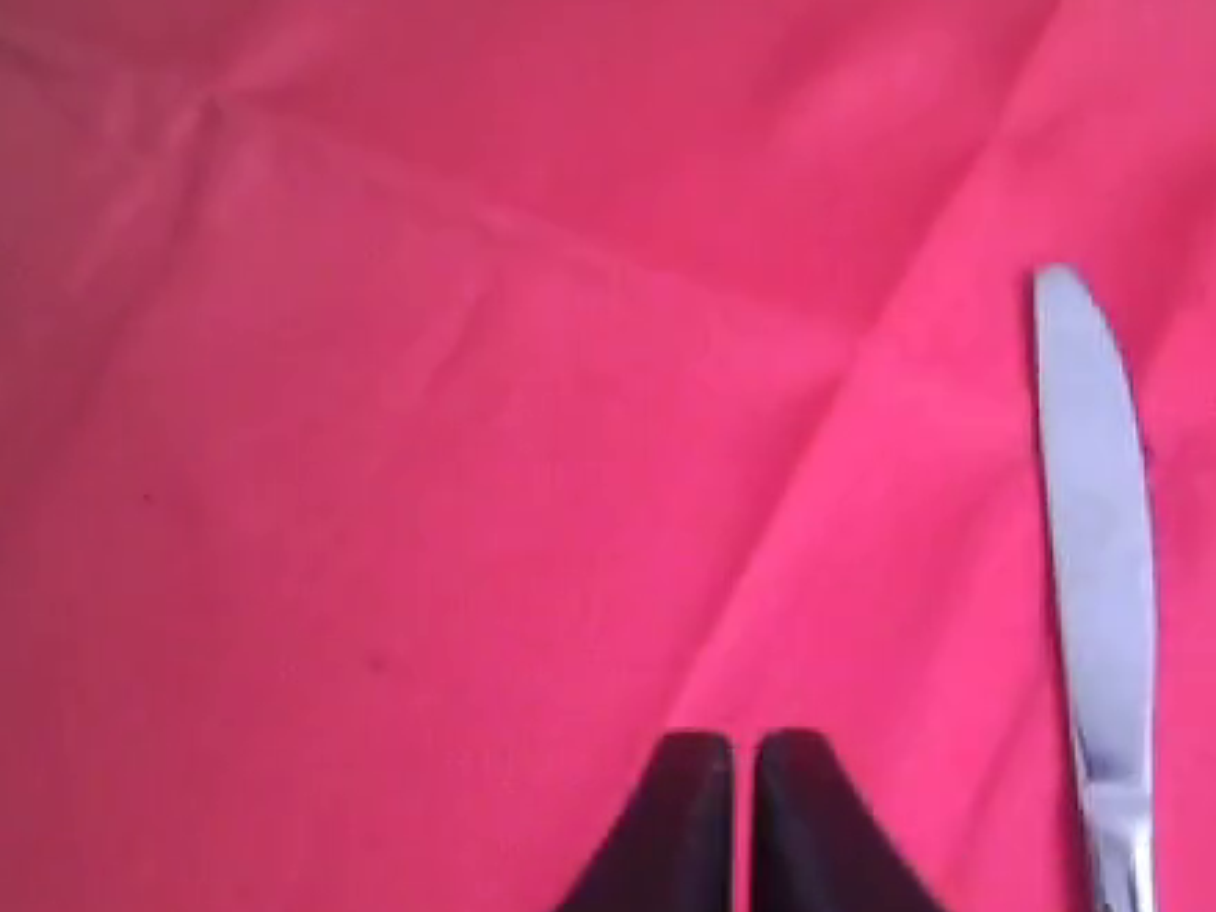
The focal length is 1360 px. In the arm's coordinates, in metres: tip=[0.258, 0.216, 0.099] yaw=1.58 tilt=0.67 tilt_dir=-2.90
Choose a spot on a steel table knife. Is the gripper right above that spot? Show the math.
Steel table knife: at (1095, 562)
Going straight down, the gripper lands at: (839, 839)
Offset right in the image ≈ 0.045 m
Offset up in the image ≈ 0.047 m
Image right, in the arm's axes = (cos(yaw), sin(yaw)) = (cos(1.58), sin(1.58)) = (-0.009, 1.000)
Image up, in the arm's axes = (-sin(yaw), cos(yaw)) = (-1.000, -0.009)
Move = offset right × image right + offset up × image up = 0.045 × (-0.009, 1.000) + 0.047 × (-1.000, -0.009) = (-0.047, 0.045) m
Target = tip + move = (0.258, 0.216) + (-0.047, 0.045) = (0.211, 0.261) m
Distance to move = √((-0.047)² + 0.045²) = 0.065 m
Lined up (within 0.02 m)? 0.065 ≥ 0.02, so no
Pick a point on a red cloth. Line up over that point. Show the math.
Red cloth: at (413, 341)
Going straight down, the gripper lands at: (839, 839)
Offset right in the image ≈ -0.085 m
Offset up in the image ≈ 0.095 m
Image right, in the arm's axes = (cos(yaw), sin(yaw)) = (cos(1.58), sin(1.58)) = (-0.009, 1.000)
Image up, in the arm's axes = (-sin(yaw), cos(yaw)) = (-1.000, -0.009)
Move = offset right × image right + offset up × image up = -0.085 × (-0.009, 1.000) + 0.095 × (-1.000, -0.009) = (-0.094, -0.086) m
Target = tip + move = (0.258, 0.216) + (-0.094, -0.086) = (0.164, 0.130) m
Distance to move = √((-0.094)² + (-0.086)²) = 0.127 m
Lined up to begin with (within 0.02 m)? 0.127 ≥ 0.02, so no
